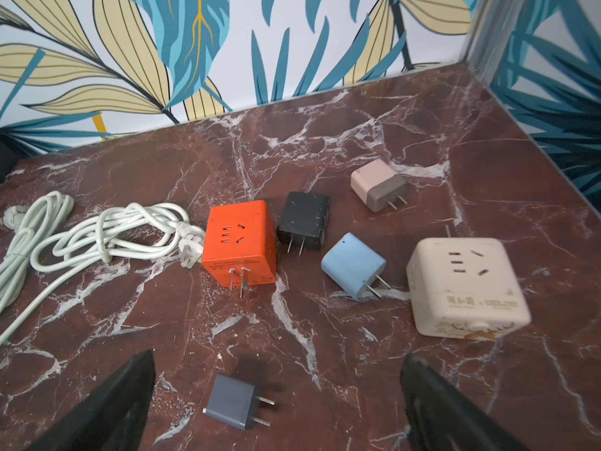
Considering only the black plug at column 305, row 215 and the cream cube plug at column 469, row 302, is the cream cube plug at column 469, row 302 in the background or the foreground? the foreground
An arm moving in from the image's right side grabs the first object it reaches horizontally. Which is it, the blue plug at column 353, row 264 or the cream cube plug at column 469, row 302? the cream cube plug
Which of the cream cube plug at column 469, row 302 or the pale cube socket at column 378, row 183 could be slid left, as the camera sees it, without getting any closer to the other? the pale cube socket
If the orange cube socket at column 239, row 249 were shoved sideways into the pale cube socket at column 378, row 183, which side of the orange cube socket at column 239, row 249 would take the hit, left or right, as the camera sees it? right
